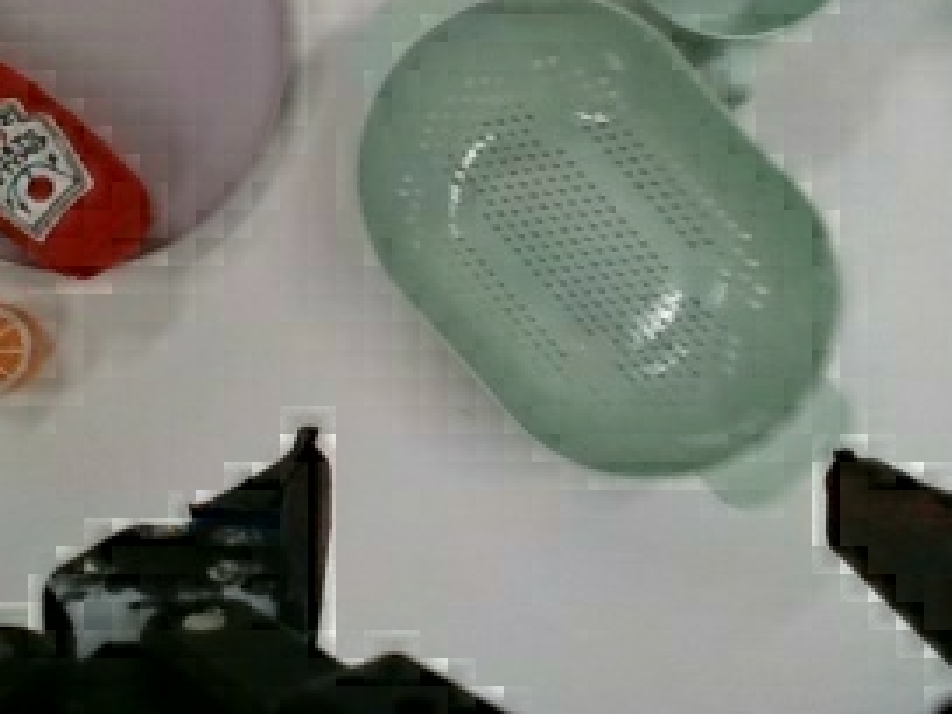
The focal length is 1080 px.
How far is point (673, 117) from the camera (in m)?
0.520
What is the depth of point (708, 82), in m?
0.567
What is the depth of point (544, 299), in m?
0.533
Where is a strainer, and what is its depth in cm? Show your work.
Pixel: (600, 232)
Opposite edges: (422, 41), (772, 432)
Span in pixels = √((772 - 422)² + (432 - 41)²) = 525 px
Actual span ≈ 25.3 cm
Distance from the camera = focal length × actual span / span in pixels = 1080 × 25.3 / 525 = 52.0 cm
